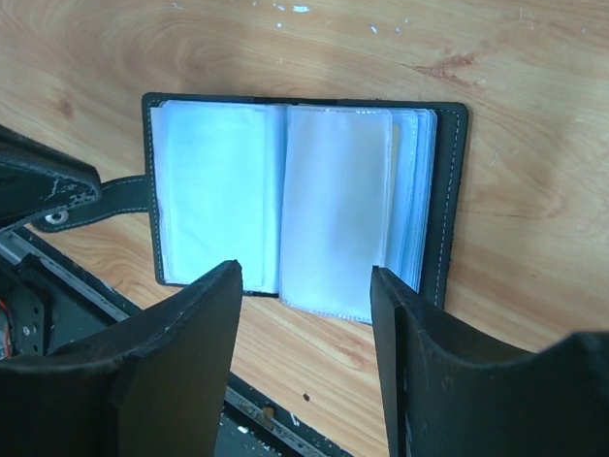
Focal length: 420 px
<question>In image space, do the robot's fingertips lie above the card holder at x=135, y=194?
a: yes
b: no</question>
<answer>b</answer>
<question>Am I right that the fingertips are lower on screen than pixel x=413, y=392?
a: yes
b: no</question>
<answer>b</answer>
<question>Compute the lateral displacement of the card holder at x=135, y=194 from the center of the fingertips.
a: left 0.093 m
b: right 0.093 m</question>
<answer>a</answer>
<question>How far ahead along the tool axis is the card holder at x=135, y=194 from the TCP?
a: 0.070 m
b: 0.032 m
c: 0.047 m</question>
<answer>a</answer>
